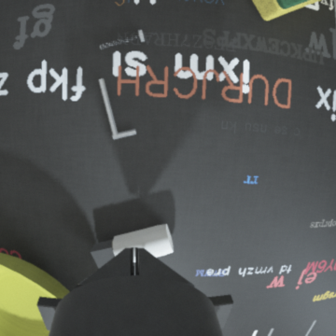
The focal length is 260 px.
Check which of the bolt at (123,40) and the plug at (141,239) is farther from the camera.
the plug
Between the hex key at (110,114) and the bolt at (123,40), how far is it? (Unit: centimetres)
4.4 centimetres
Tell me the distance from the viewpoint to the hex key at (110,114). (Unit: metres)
0.144 metres
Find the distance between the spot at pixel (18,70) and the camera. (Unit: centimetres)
13.6 centimetres
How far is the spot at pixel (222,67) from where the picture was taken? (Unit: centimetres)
14.2 centimetres
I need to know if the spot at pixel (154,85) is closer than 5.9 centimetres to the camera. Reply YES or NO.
NO
